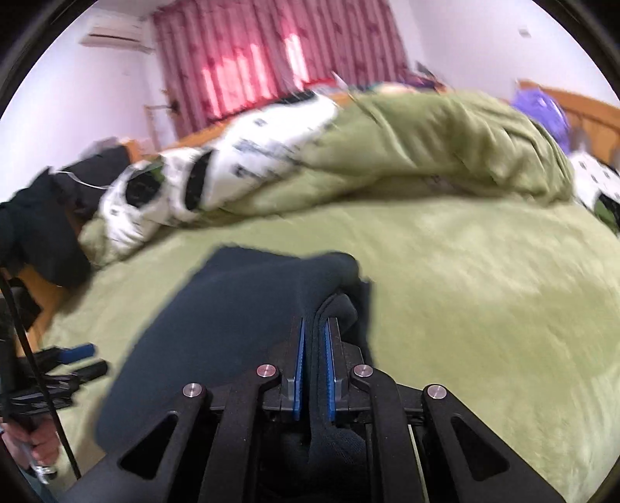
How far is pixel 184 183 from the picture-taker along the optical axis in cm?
52.3

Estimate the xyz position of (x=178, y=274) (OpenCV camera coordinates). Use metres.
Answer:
(-0.272, 0.020, 0.425)

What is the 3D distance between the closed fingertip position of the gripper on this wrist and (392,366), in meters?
0.121

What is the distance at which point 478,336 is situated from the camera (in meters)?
0.201

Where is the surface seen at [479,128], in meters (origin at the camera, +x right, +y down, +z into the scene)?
(0.318, -0.262, 0.323)

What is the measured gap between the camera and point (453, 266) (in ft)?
0.959

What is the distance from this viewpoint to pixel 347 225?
42.7cm

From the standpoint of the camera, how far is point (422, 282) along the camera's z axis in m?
0.285

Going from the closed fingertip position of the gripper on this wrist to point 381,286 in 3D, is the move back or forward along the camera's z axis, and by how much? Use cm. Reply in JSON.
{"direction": "forward", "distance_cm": 16.5}

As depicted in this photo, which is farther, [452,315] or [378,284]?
[378,284]

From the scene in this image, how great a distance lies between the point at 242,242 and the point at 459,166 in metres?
0.492

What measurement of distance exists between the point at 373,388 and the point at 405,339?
174 mm

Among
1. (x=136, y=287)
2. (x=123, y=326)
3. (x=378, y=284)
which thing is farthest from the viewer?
(x=136, y=287)

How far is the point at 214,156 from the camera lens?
0.473 metres

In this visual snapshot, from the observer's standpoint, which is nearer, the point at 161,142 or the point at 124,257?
the point at 124,257

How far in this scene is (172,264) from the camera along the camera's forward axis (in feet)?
1.528

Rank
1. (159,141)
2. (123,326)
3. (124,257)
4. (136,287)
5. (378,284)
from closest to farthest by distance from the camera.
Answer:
(378,284), (123,326), (136,287), (124,257), (159,141)

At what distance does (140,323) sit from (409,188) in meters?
0.610

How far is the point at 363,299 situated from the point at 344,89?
1.638 m

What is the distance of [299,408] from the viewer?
69 mm

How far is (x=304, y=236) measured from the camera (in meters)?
0.431

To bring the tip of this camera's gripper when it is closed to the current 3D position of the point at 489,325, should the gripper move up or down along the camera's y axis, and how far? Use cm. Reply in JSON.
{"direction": "down", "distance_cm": 3.1}

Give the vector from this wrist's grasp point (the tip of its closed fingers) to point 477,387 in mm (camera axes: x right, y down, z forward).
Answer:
(147, 75, 30)

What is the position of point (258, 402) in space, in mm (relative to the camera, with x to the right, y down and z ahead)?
(-18, 44, 66)

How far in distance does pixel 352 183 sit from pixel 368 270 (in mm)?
236

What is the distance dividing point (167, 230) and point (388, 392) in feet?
2.492

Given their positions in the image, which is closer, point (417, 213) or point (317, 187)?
point (417, 213)
